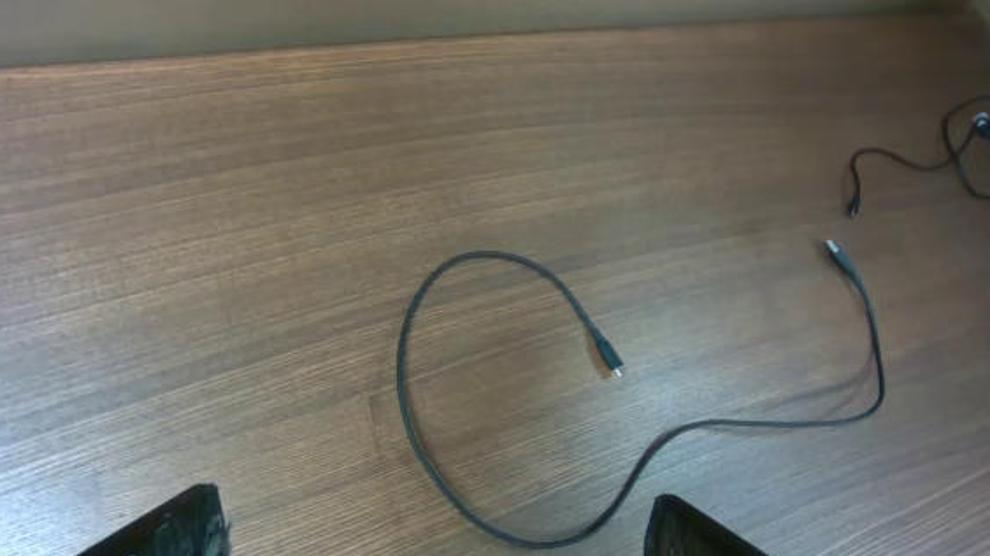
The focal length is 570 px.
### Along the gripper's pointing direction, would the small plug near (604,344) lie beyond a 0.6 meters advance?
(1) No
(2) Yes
1

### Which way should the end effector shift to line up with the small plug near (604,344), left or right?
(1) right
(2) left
1

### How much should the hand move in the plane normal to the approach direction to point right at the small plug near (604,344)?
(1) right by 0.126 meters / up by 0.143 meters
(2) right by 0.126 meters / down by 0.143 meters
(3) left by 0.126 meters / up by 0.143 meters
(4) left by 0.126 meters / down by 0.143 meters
2

